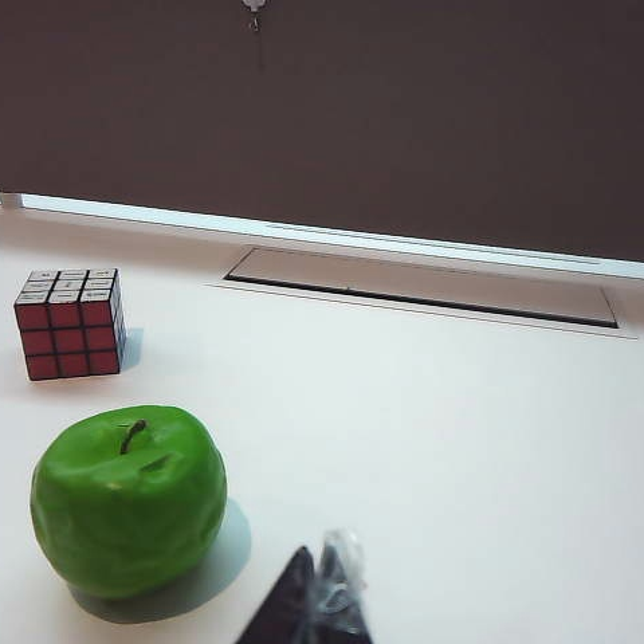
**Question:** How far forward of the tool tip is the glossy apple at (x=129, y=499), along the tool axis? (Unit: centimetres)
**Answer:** 10.3

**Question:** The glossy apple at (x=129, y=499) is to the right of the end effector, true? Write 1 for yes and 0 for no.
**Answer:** 0

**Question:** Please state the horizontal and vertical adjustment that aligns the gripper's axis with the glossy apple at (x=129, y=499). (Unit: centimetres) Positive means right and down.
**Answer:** [-9.0, 10.3]

